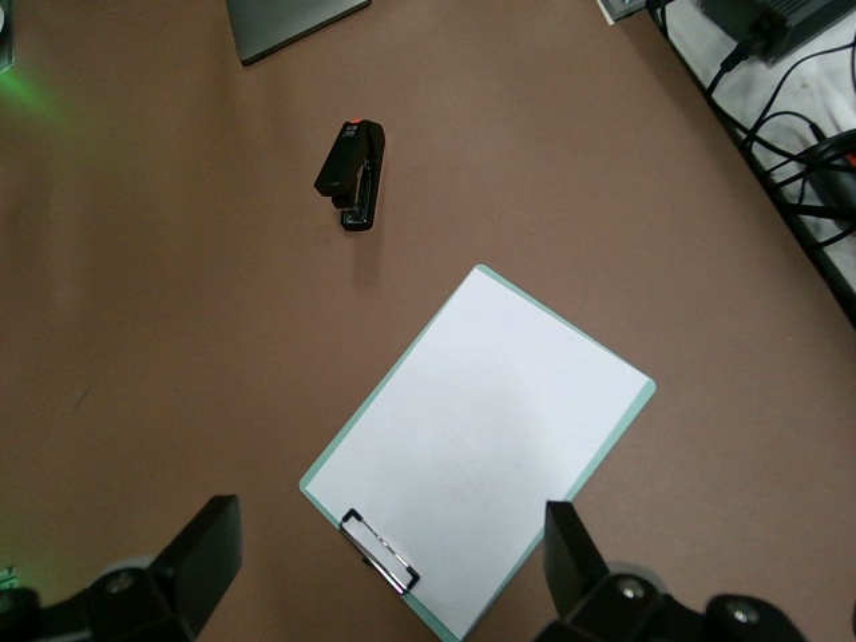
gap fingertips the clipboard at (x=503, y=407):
36.3 centimeters
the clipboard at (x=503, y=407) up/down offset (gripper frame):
6.4 centimeters down
